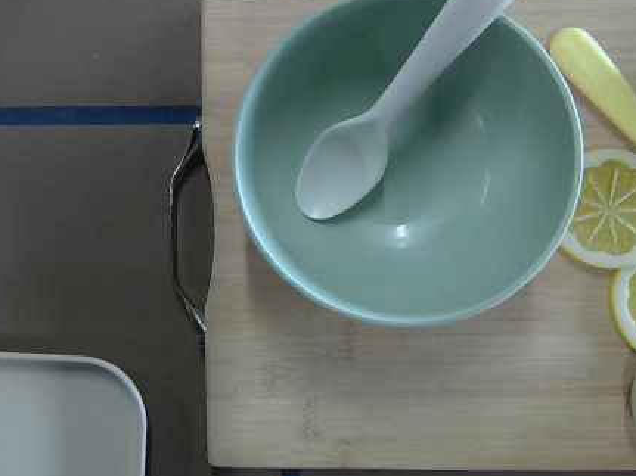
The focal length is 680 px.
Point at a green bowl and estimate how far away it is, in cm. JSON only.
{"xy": [468, 212], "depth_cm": 30.6}
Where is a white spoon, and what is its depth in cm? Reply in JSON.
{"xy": [347, 161], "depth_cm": 30.9}
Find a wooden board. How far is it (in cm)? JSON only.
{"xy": [517, 386], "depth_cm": 33.2}
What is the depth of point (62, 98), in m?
0.37
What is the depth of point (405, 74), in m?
0.28
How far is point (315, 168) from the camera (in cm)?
31.3
